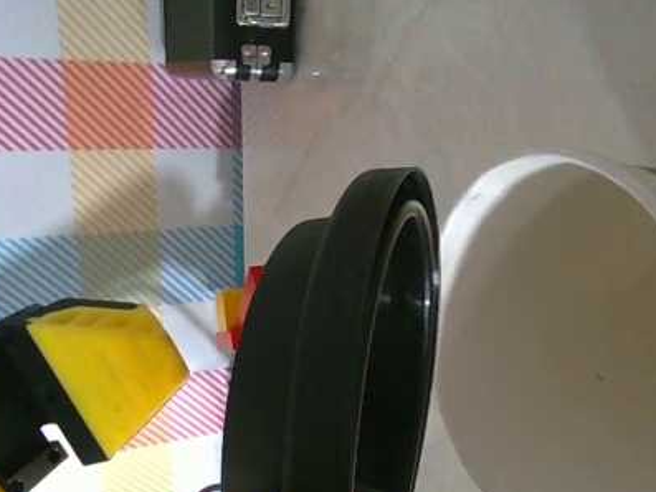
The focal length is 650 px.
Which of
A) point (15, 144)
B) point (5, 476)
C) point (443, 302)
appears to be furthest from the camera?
point (15, 144)

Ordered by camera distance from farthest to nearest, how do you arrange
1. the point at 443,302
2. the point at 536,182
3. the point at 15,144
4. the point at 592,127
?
the point at 15,144 → the point at 592,127 → the point at 443,302 → the point at 536,182

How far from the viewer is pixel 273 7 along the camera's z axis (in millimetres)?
490

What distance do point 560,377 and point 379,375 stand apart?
0.048 m

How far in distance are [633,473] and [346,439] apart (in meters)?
0.082

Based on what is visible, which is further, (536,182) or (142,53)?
(142,53)

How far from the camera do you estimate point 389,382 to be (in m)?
0.178

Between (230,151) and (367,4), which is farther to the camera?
(230,151)

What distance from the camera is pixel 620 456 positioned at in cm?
13.6

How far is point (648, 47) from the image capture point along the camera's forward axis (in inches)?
9.42

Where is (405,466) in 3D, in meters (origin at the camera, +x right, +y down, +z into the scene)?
(0.022, 0.062, 0.178)

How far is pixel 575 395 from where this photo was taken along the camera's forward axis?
0.152m

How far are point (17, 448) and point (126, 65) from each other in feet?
1.719

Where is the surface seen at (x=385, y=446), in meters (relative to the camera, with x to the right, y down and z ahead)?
(0.016, 0.057, 0.179)

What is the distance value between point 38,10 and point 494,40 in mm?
496

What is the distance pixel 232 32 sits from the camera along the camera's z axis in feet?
1.611

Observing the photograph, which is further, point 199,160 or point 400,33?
point 199,160

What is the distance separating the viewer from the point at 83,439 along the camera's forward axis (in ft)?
0.774

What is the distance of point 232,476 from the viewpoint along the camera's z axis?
92 millimetres

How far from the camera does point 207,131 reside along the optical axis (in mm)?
725

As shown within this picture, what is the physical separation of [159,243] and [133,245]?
0.094 feet

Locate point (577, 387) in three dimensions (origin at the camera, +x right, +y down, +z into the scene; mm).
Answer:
(59, 33, 152)

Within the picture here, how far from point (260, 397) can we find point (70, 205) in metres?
0.637
